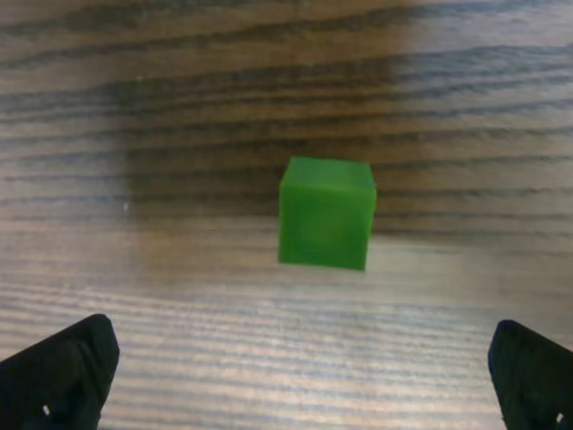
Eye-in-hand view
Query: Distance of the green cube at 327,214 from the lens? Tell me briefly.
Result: Roughly 104 mm.
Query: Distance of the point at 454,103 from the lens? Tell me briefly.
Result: Roughly 116 mm.
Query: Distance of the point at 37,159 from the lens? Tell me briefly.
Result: Roughly 139 mm.
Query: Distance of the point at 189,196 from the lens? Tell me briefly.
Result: Roughly 138 mm.
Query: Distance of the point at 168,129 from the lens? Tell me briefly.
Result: Roughly 129 mm.
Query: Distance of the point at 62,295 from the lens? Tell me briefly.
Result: Roughly 161 mm.
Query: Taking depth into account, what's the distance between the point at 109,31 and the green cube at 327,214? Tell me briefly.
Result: Looks like 86 mm.
